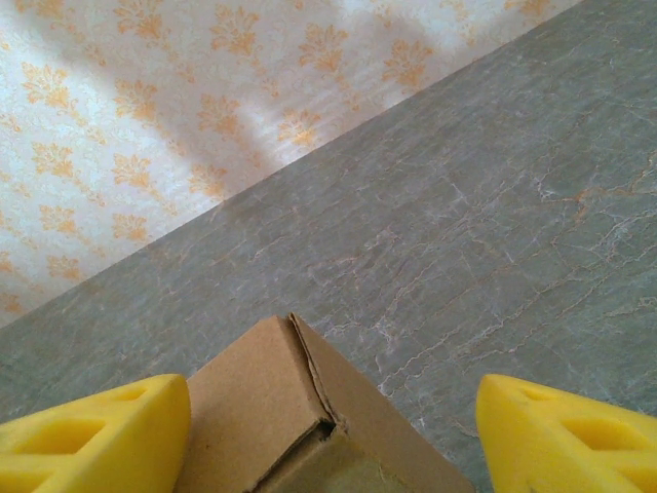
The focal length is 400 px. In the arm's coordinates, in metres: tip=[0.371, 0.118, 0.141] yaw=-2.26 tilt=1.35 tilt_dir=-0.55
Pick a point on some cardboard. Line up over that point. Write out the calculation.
Cardboard: at (288, 418)
Going straight down, the gripper lands at: (334, 394)
Error right in the image ≈ -0.001 m
Error up in the image ≈ -0.013 m
Image right, in the arm's axes = (cos(yaw), sin(yaw)) = (cos(-2.26), sin(-2.26)) = (-0.636, -0.772)
Image up, in the arm's axes = (-sin(yaw), cos(yaw)) = (0.772, -0.636)
Move = error right * image right + error up * image up = -0.001 * (-0.636, -0.772) + (-0.013) * (0.772, -0.636) = (-0.009, 0.009) m
New position = tip + move = (0.371, 0.118) + (-0.009, 0.009) = (0.362, 0.127) m
Length of the move = sqrt((-0.009)^2 + 0.009^2) = 0.013 m
Already lined up (within 0.02 m)? 0.013 < 0.02, so yes
